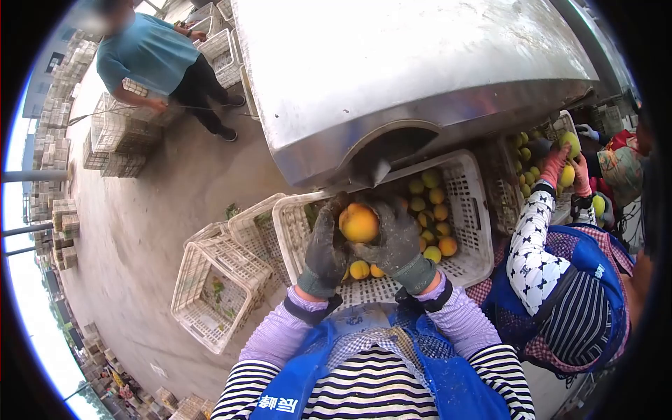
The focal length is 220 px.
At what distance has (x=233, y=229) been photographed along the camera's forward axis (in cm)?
103.2

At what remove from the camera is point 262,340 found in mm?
308

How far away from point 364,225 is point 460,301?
8.42 inches

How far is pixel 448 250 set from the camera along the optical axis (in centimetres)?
61.8

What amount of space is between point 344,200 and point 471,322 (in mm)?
312

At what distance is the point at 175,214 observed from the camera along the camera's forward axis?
66.69 inches

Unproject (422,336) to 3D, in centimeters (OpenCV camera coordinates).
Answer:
(14.3, 20.1, 26.9)

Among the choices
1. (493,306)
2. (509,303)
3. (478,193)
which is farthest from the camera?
(478,193)

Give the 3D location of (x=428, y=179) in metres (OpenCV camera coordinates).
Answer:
(0.334, -0.101, 0.682)

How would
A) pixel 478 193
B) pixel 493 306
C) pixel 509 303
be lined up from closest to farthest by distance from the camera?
pixel 509 303 < pixel 493 306 < pixel 478 193

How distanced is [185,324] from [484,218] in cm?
138.6

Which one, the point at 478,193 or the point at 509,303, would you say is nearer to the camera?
the point at 509,303

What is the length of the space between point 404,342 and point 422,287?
87mm

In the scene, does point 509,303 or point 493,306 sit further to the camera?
point 493,306

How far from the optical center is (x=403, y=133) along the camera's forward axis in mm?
380

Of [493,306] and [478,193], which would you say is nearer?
[493,306]

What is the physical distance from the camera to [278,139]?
19.6cm

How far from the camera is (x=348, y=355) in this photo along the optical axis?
222 mm

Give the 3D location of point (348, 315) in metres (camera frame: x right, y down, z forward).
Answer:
(0.036, 0.226, 0.410)

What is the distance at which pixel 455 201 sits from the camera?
0.605 meters

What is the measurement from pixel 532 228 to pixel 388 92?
15.90 inches

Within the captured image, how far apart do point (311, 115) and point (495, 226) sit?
78.3cm

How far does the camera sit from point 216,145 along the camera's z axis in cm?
150.6
